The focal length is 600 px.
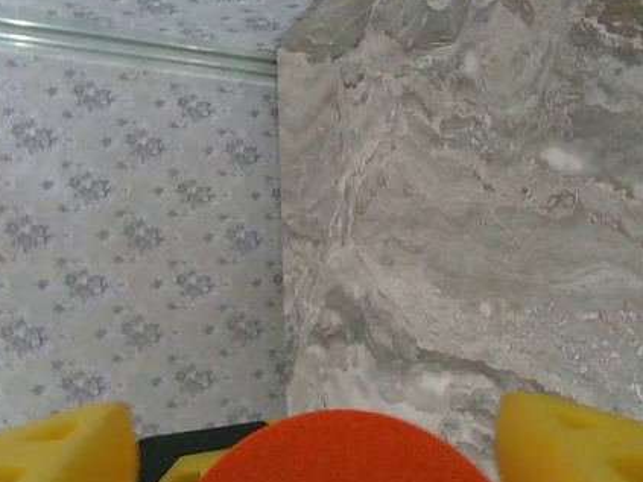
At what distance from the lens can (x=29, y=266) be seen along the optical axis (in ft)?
2.204

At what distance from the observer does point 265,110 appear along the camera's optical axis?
0.818 metres

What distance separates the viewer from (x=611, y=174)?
0.317 metres

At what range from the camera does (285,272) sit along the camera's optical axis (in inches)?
28.55

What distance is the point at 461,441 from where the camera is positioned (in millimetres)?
428

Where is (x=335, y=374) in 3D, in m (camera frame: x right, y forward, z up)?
(0.013, 0.604, -0.133)

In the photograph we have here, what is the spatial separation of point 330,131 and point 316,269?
0.487 ft

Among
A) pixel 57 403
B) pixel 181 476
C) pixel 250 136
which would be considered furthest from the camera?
pixel 250 136

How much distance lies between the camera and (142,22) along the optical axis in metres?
0.702

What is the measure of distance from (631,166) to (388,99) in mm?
251

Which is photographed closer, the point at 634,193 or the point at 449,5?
the point at 634,193

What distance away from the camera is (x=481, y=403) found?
410 millimetres

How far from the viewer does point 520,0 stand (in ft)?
1.228

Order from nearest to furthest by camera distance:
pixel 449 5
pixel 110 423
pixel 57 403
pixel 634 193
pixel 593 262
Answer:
pixel 110 423 < pixel 634 193 < pixel 593 262 < pixel 449 5 < pixel 57 403

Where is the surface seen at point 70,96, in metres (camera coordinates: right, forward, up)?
(-0.308, 0.709, 0.177)

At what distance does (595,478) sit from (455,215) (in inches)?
14.83

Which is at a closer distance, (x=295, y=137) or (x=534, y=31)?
(x=534, y=31)

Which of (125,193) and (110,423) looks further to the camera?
(125,193)

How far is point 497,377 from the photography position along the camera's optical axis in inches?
15.55

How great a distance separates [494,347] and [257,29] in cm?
51.5

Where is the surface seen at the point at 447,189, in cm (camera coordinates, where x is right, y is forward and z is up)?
(9.4, 44.2, 3.9)

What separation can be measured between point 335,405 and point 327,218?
0.188 m

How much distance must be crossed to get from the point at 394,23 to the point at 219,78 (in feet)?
1.158
